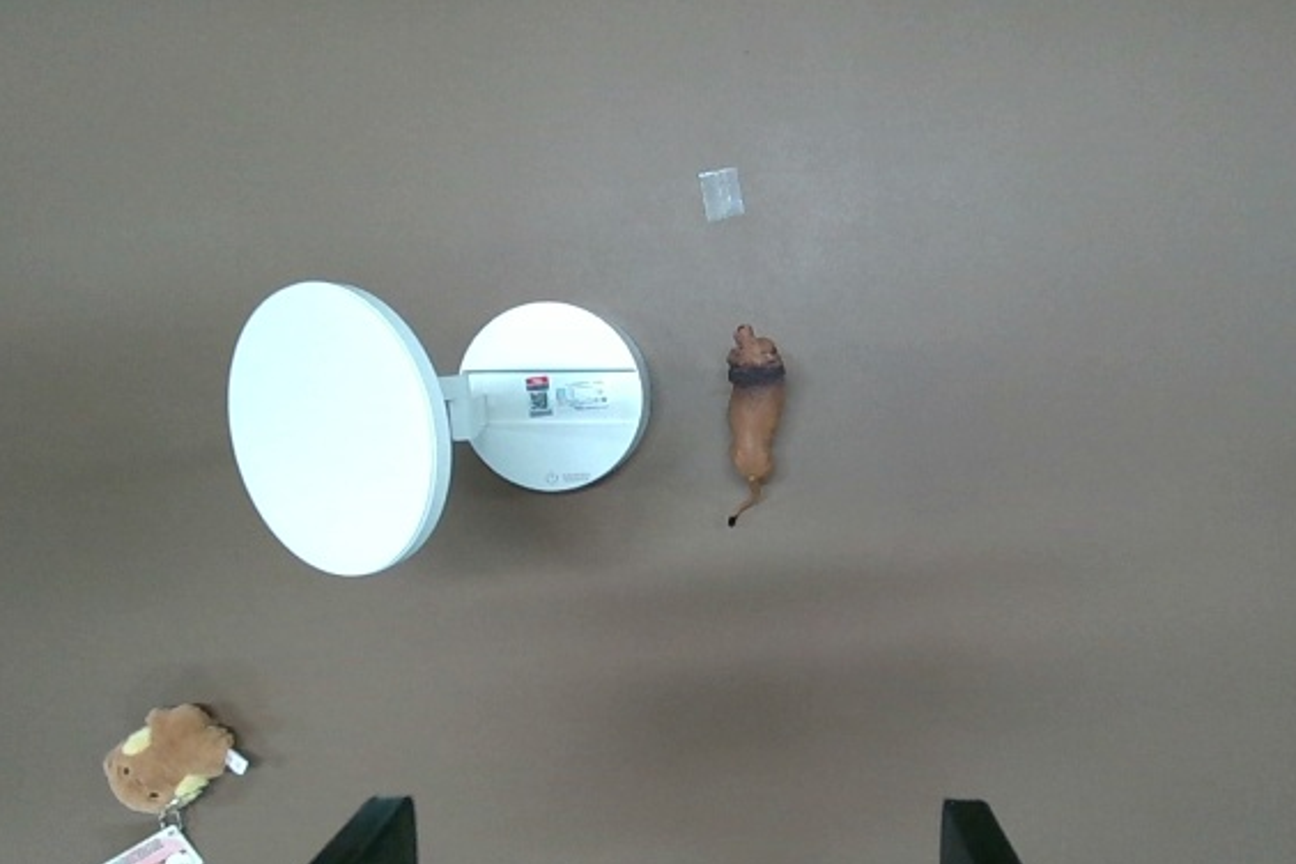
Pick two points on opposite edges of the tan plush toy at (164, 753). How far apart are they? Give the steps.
Physical span ~ 5.9 cm
Opposite edges: (140, 728), (200, 792)
Span in pixels = sqrt((200 - 140)**2 + (792 - 728)**2) = 88 px
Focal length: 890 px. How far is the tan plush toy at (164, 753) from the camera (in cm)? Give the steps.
Depth = focal length * physical span / span in pixels = 890 * 5.9 / 88 = 59.7 cm
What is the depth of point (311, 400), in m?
0.349
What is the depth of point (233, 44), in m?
0.563
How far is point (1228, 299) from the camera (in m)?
0.551
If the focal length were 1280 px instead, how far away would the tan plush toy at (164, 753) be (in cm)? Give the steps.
Depth = focal length * physical span / span in pixels = 1280 * 5.9 / 88 = 85.8 cm
